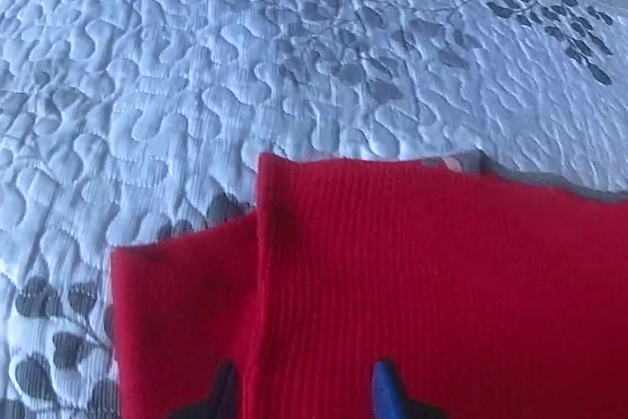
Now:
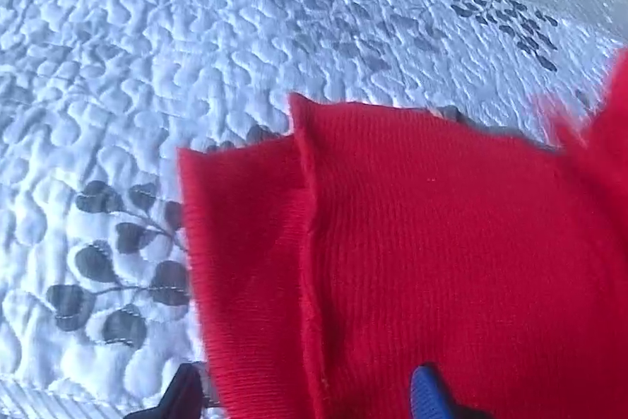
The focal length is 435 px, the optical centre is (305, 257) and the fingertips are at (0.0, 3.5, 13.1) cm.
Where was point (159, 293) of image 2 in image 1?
[96, 416]
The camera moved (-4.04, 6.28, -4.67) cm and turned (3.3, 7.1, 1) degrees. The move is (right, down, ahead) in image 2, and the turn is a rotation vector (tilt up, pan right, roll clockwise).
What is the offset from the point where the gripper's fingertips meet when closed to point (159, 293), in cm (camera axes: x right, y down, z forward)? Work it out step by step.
Match in image 1: (96, 416)
Lens distortion: too large to triangulate
Estimated depth ≈ 19.2 cm
Right of the camera ≈ -6.7 cm
Down from the camera ≈ 1.6 cm
From the fingertips = (right, down, depth) − fingertips = (-6.7, 1.6, 19.2) − (0.0, 3.5, 13.1) = (-6.7, -1.9, 6.1) cm
If I closed now, would that point be between the fingertips? no
